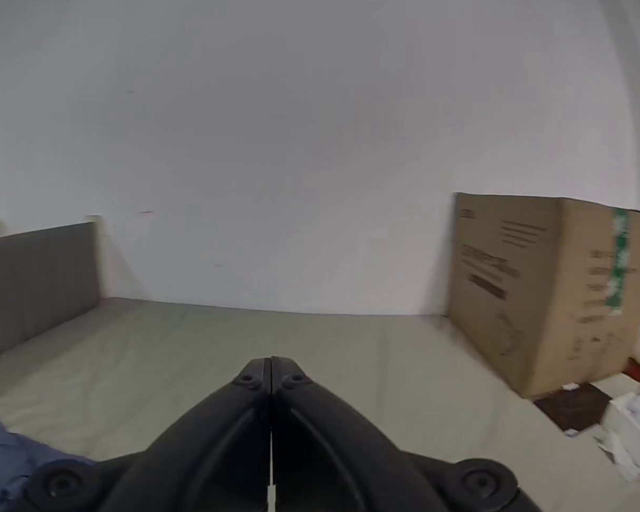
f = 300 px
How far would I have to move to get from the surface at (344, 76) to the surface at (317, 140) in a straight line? 284 mm
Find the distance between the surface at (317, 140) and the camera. 1070 mm
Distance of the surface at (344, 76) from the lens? 1020 mm
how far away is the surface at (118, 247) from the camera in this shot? 1123 mm
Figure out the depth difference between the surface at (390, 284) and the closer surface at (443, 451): 703 mm
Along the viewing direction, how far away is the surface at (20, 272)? 629 mm
